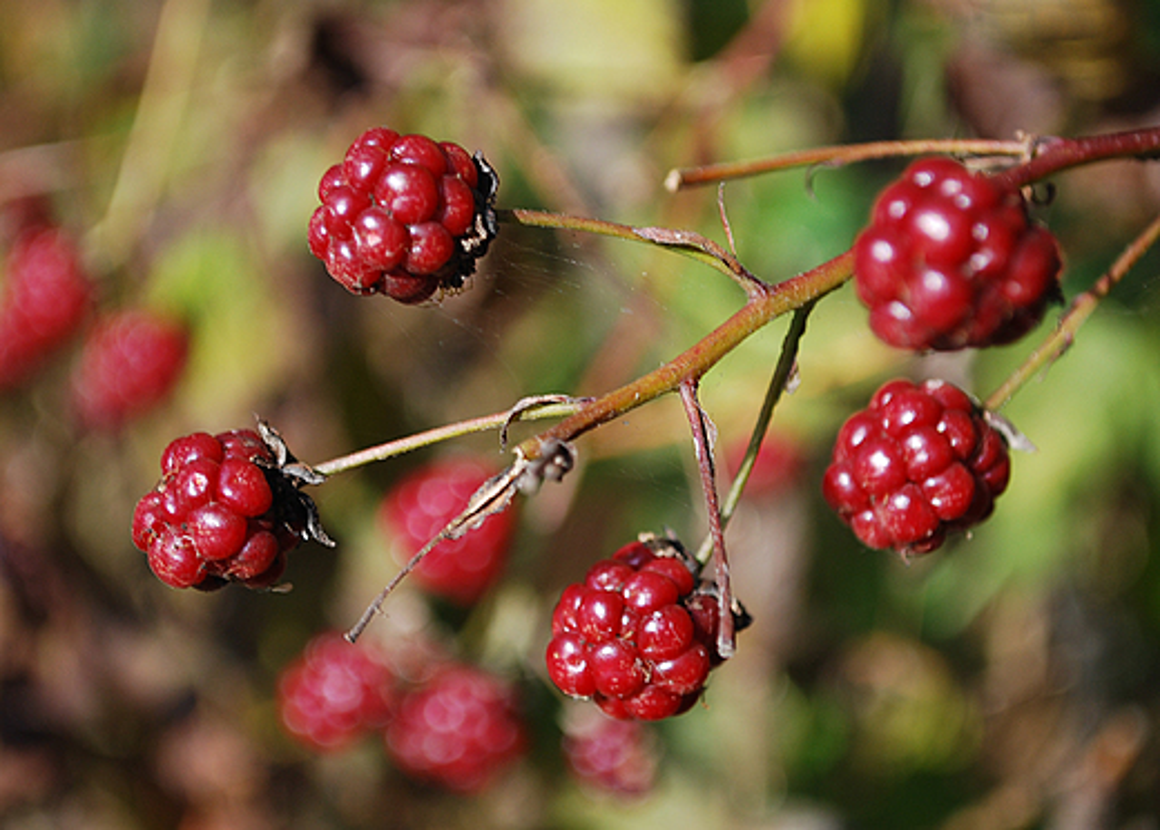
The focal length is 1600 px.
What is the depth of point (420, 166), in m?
0.119
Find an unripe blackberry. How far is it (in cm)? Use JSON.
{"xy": [953, 262], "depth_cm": 10.0}
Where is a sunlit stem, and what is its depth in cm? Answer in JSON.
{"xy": [835, 157], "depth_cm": 12.1}
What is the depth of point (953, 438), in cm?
11.9
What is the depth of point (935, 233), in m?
0.099
